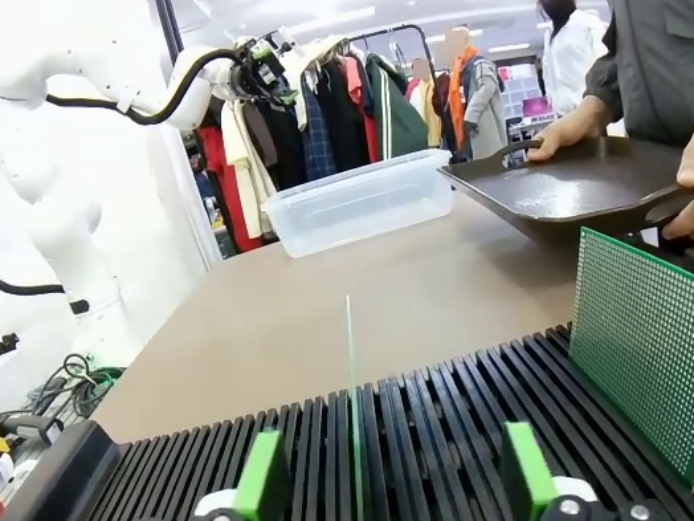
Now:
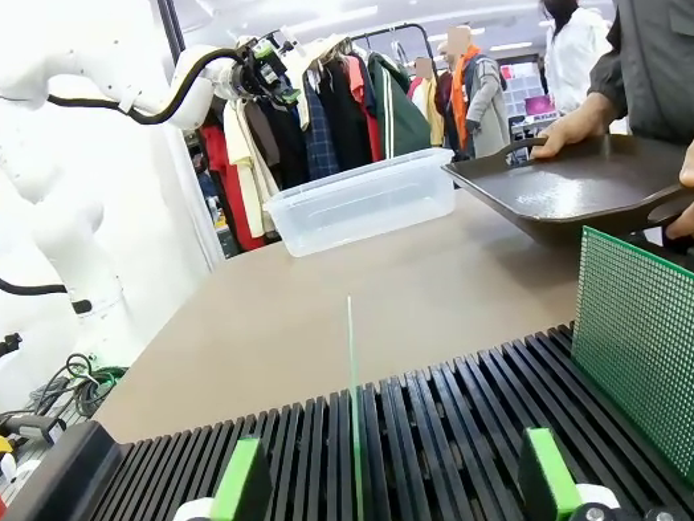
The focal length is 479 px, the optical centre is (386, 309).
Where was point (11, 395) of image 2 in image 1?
[8, 395]
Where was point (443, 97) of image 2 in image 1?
[440, 98]
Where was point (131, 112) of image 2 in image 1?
[129, 112]
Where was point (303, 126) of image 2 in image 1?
[301, 127]
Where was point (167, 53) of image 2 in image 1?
[165, 53]
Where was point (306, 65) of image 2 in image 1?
[304, 66]
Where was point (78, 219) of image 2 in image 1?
[76, 219]
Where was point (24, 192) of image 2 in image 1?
[22, 192]
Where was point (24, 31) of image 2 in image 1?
[23, 30]
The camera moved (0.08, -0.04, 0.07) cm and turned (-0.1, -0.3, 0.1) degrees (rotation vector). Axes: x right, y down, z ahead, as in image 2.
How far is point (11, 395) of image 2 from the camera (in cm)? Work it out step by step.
Same point in image 1: (8, 395)
Lens distortion: too large to triangulate
Depth: about 97.7 cm
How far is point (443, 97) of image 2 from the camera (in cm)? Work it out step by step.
Same point in image 1: (440, 98)
Lens distortion: too large to triangulate
Depth: about 363.0 cm
